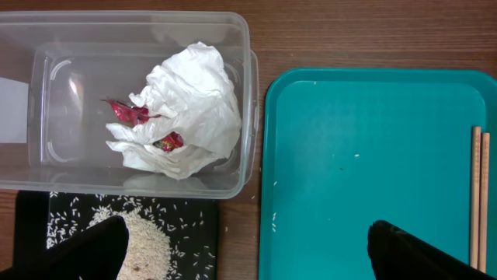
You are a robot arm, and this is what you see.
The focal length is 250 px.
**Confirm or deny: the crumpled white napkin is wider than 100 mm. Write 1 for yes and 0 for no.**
1

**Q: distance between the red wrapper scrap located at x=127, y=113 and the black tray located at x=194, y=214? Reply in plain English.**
The distance separating the red wrapper scrap and the black tray is roughly 159 mm.

